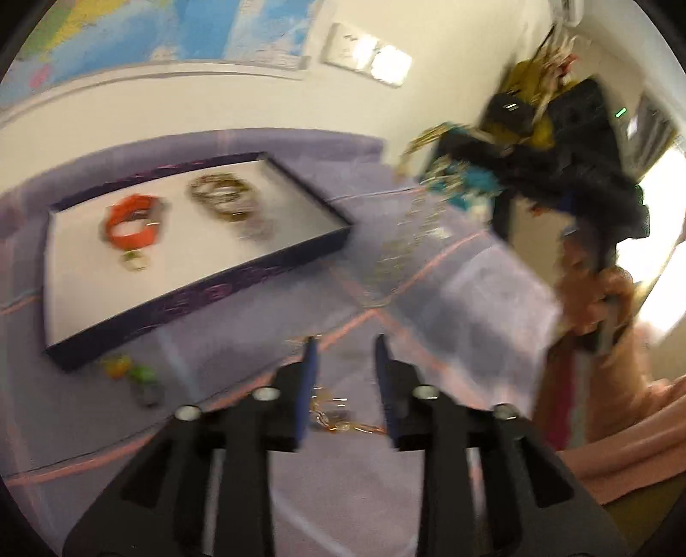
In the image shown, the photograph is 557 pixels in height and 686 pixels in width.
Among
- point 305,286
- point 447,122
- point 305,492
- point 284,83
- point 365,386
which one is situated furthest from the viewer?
point 447,122

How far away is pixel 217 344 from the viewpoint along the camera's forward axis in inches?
6.34

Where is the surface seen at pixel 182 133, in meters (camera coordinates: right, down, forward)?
(-0.234, -0.208, 0.286)

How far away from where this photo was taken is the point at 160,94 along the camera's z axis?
0.22m

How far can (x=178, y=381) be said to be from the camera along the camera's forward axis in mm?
132

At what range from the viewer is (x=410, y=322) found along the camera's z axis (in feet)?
0.78

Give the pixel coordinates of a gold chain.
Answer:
(343, 422)

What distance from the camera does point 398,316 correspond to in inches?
9.33

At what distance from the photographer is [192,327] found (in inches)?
6.38

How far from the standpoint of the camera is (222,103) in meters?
0.30

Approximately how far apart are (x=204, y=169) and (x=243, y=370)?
25.3 cm

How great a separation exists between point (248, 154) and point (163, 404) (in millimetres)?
310

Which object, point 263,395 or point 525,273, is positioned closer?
point 263,395

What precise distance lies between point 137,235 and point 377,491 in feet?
0.87

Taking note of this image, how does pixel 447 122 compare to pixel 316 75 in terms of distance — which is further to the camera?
pixel 447 122

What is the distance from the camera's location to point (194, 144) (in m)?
0.30

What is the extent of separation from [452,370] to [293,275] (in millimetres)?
166

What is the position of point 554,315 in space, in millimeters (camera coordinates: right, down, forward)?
(370, 69, 351)
